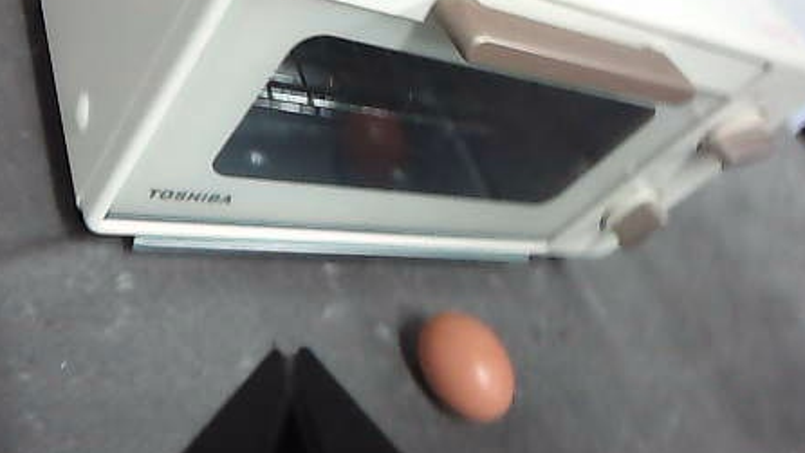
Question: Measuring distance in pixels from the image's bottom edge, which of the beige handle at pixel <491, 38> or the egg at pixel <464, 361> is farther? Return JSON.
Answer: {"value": "the beige handle"}

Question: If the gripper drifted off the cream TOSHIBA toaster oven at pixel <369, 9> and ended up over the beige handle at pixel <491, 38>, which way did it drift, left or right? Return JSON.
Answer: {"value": "right"}

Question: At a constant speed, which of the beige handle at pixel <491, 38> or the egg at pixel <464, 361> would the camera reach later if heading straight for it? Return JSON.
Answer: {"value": "the egg"}

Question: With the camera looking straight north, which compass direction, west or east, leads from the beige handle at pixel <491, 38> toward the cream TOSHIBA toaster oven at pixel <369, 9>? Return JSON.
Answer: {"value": "west"}

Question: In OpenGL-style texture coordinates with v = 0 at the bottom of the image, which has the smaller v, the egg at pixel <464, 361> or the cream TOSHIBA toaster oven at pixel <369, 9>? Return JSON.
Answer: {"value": "the egg"}

